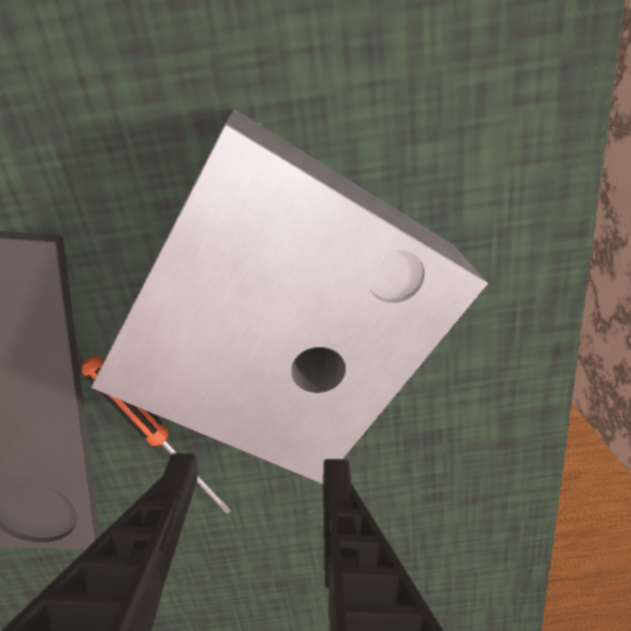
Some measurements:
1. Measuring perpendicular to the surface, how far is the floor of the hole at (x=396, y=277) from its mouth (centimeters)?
0.4
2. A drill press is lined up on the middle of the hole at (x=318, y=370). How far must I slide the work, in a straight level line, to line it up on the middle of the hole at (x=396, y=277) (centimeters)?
5.6
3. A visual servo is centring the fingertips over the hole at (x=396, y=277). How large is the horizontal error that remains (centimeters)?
5.4
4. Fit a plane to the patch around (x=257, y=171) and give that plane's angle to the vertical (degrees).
90
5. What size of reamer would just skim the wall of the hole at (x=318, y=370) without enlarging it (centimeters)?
2.5
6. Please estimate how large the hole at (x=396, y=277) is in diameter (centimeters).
2.4
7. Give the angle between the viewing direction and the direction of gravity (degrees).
28
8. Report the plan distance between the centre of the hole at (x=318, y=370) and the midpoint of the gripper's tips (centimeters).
4.8
